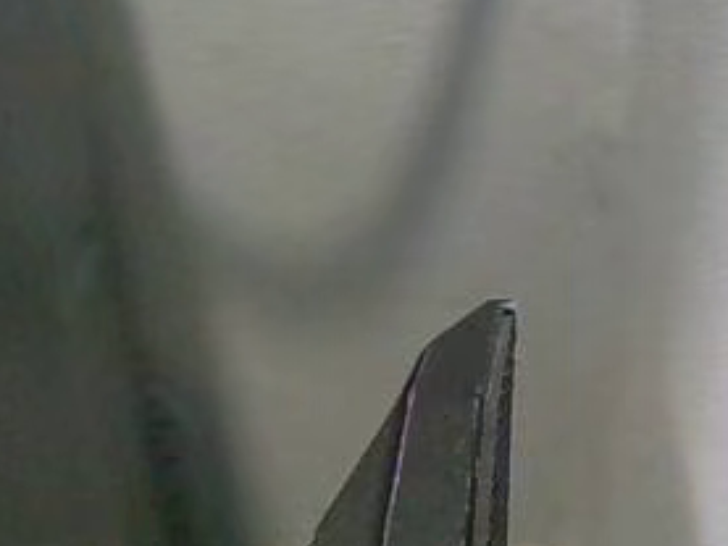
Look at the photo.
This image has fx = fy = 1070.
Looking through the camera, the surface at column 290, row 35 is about 0.627 meters away.
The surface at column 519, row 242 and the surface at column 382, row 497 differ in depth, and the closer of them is the surface at column 382, row 497.
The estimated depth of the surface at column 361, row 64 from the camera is 0.637 meters.
